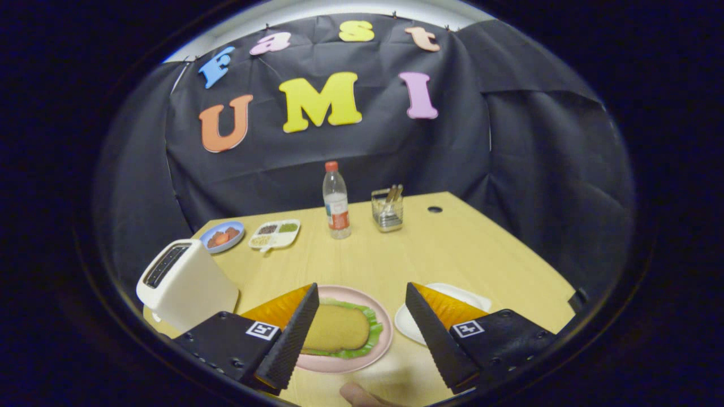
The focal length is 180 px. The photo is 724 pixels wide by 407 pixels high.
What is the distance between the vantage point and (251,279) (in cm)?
32.6

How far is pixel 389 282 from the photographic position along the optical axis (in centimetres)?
33.0

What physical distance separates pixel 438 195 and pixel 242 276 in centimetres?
78.0

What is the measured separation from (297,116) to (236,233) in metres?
0.60

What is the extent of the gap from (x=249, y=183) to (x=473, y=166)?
3.698 ft

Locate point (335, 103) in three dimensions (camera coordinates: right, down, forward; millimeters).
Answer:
(-138, -523, 671)

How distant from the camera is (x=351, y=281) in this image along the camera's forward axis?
33.9 centimetres

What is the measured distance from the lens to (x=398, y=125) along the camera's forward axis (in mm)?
752

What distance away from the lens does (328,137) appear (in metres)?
0.73

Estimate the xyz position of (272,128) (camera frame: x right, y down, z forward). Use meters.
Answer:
(-0.419, -0.402, 0.653)

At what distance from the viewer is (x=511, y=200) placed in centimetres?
71.3

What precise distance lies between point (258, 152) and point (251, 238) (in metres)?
0.46

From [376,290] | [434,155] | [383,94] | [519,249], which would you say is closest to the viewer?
[376,290]

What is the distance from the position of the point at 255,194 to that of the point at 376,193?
581 mm

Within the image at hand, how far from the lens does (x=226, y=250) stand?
43.2 centimetres

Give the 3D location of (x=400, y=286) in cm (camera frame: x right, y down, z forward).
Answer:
(6.5, 17.6, 31.5)

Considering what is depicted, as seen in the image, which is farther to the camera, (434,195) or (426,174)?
(426,174)

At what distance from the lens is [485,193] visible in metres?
0.88

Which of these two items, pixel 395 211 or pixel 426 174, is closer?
pixel 395 211

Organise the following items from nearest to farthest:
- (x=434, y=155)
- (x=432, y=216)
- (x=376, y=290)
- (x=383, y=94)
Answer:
(x=376, y=290) → (x=432, y=216) → (x=383, y=94) → (x=434, y=155)

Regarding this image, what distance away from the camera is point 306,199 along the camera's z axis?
802mm

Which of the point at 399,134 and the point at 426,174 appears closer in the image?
the point at 399,134

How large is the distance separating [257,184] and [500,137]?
1236mm
